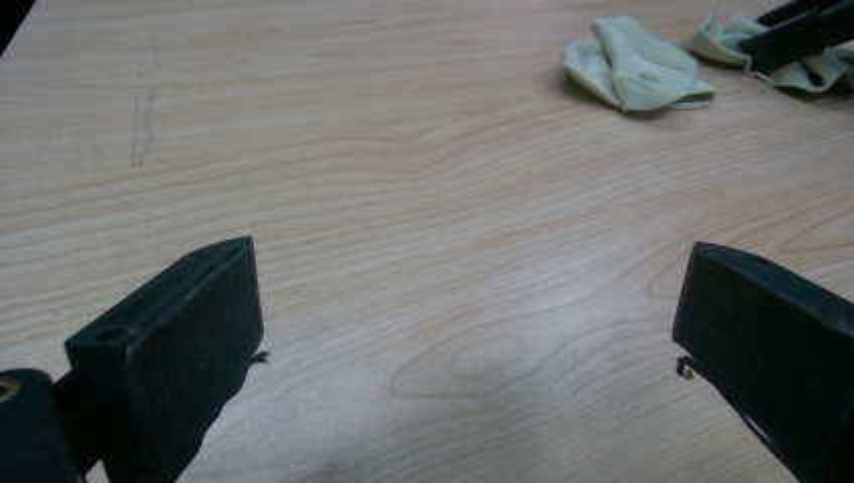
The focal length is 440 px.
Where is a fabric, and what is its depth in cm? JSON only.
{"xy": [627, 65], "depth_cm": 25.5}
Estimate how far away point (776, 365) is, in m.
0.07
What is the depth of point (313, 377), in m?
0.13
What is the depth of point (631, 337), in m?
0.14
